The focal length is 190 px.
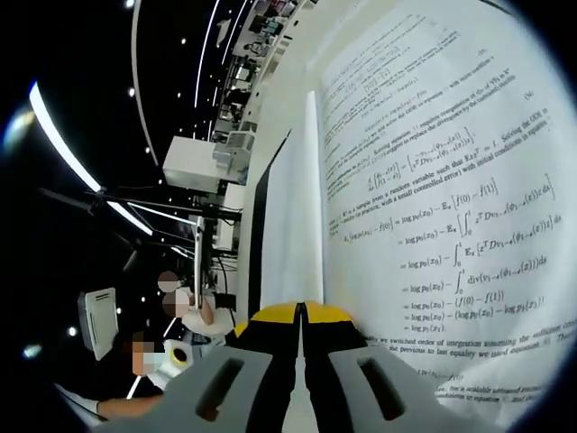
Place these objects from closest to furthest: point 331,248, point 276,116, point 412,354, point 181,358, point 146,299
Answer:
point 412,354
point 331,248
point 181,358
point 276,116
point 146,299

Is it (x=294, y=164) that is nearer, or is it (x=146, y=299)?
(x=294, y=164)

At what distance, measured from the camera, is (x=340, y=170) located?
0.117m

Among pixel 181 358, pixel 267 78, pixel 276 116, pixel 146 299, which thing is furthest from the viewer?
pixel 146 299

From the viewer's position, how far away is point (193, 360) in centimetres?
19.1

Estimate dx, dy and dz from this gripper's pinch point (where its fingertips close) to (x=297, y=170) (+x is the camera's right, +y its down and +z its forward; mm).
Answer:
(-3, -114, 70)

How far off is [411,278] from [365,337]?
0.038 metres

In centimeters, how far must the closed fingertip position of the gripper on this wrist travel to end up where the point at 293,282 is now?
3.6

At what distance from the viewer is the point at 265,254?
0.272 meters

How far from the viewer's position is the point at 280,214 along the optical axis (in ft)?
0.758

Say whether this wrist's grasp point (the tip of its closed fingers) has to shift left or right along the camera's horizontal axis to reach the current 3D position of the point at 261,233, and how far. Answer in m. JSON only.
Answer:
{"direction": "left", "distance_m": 0.063}

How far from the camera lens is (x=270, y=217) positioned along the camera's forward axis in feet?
0.918

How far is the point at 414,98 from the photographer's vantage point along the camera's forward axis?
66mm

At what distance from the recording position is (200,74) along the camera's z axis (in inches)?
140.52

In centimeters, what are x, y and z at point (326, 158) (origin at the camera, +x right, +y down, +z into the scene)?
(2.3, -4.6, 13.5)

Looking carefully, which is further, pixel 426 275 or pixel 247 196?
pixel 247 196

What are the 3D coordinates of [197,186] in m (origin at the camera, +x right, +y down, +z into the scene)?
(-2.460, -0.853, 4.250)

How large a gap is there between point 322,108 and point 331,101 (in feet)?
0.053

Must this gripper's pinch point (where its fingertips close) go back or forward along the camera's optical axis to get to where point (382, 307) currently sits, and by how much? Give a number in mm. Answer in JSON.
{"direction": "back", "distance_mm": 55}

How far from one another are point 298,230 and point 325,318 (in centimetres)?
8.9

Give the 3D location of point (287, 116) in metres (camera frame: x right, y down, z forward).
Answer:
(-0.017, -0.188, 0.309)

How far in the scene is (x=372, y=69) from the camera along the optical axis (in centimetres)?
9.3

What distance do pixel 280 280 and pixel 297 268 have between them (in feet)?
0.148

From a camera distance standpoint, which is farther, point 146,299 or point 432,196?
point 146,299

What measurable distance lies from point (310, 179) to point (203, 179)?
4.516 metres

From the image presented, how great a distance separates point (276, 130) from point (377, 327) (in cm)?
38.6

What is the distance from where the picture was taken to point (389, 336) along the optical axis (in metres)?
0.062
